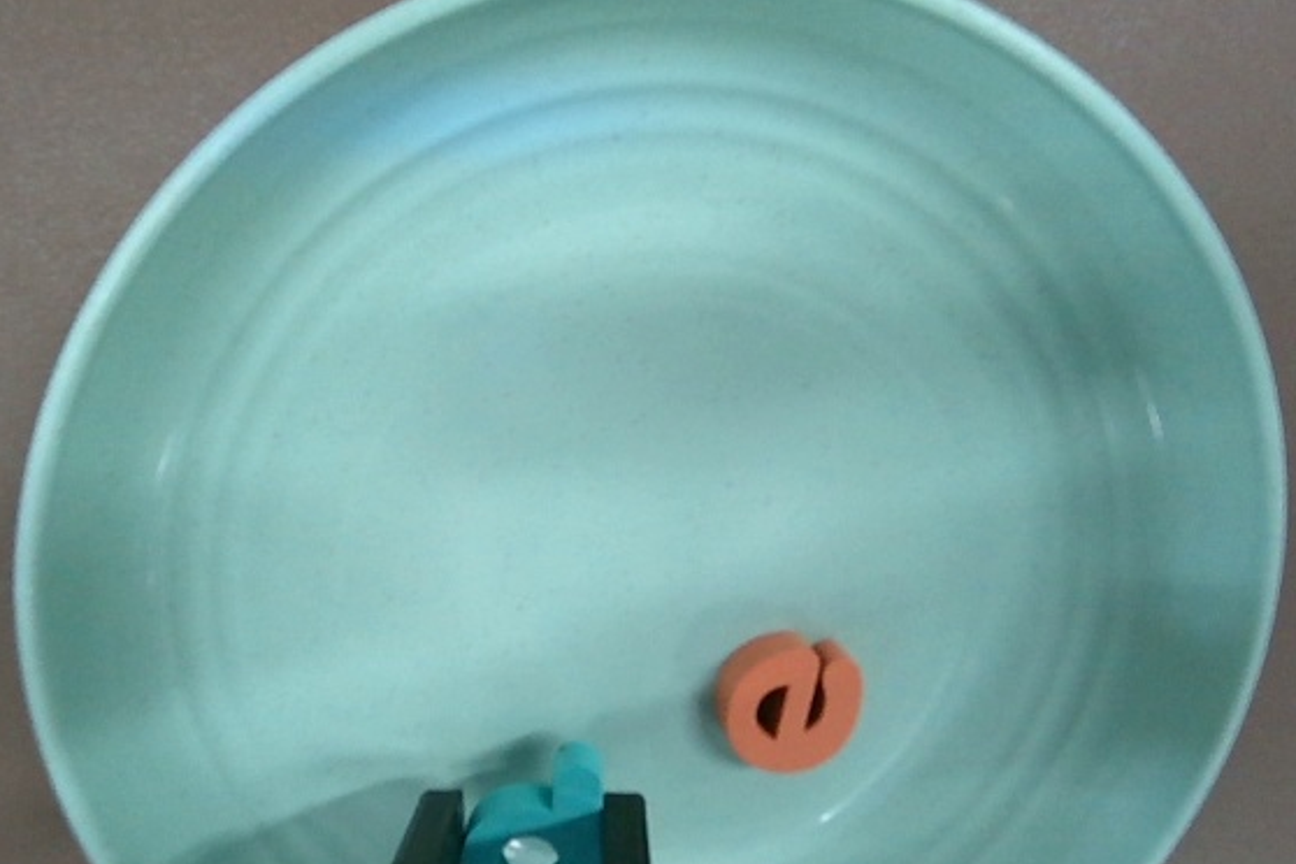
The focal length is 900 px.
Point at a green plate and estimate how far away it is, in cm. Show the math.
Location: (623, 319)
Endpoints: (48, 392), (1283, 530)
Apparent size = √((1283 - 48)² + (530 - 392)²) = 1243 px
Actual size ≈ 18.7 cm
Distance from the camera = focal length · actual size / apparent size = 900 · 18.7 / 1243 = 13.5 cm
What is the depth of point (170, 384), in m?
0.131
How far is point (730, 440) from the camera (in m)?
0.155
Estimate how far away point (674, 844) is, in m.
0.176
